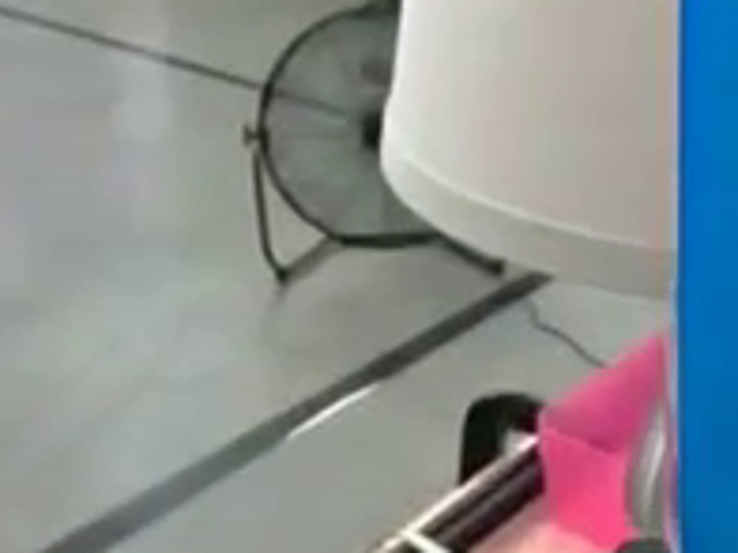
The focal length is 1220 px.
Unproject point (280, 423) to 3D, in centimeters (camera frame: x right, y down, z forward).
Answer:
(-15.8, 28.4, 241.9)

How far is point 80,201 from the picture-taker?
3361 mm

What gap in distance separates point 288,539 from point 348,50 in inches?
52.30

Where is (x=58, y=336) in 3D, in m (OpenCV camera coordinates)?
(-0.621, 0.133, 2.742)

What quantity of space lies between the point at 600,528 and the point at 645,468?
0.185m

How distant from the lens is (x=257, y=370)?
2.600 m

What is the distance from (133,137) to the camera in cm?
377.0

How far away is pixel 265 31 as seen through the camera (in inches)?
182.84

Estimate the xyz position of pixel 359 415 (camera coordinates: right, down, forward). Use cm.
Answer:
(-1.1, 27.4, 243.9)

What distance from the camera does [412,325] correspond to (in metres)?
2.765

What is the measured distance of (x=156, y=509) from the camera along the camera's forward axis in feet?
7.150

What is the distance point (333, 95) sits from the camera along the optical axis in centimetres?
301.4

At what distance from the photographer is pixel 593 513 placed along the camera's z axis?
0.674 metres

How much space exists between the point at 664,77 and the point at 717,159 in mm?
268

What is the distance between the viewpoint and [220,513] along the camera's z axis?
7.088 feet
